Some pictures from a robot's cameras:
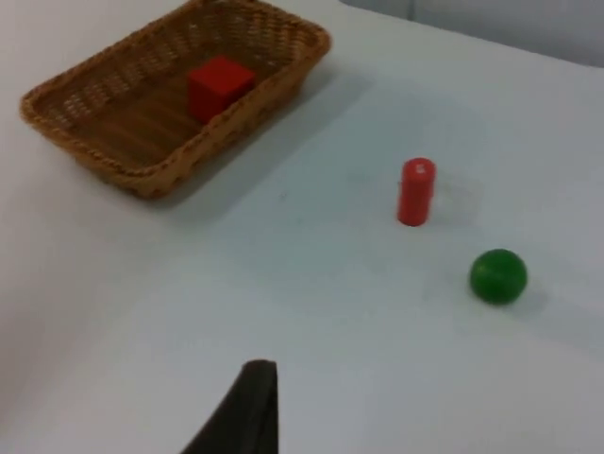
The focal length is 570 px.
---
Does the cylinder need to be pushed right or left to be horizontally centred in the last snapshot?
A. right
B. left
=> B.
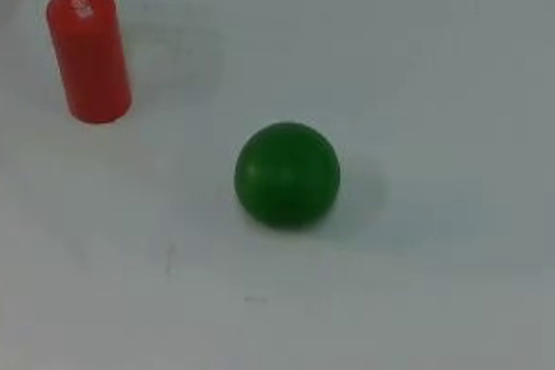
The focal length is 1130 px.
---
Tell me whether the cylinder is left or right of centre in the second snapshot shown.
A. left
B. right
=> A.
